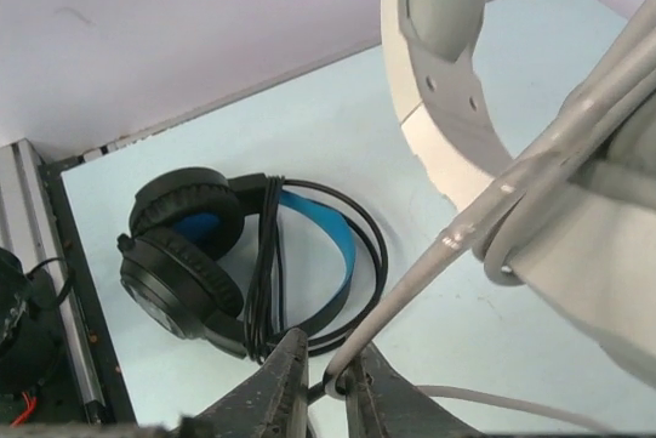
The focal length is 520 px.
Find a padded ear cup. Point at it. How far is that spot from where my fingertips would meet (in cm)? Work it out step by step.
Where the fingertips would meet: at (324, 341), depth: about 14.9 cm
Padded ear cup: at (163, 238), depth: about 39.9 cm
Ahead = object depth - fingertip depth = 39.9 - 14.9 = 25.0 cm
Right of the fingertips: about -12.5 cm
Down from the fingertips: about -4.9 cm
Distance = sqrt(ahead^2 + right^2 + down^2) = sqrt(25.0^2 + (-12.5)^2 + (-4.9)^2) = 28.4 cm
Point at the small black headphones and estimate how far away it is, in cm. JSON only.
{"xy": [192, 205], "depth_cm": 42.3}
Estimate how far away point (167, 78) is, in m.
0.649
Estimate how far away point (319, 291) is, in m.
0.474
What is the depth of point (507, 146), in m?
0.552
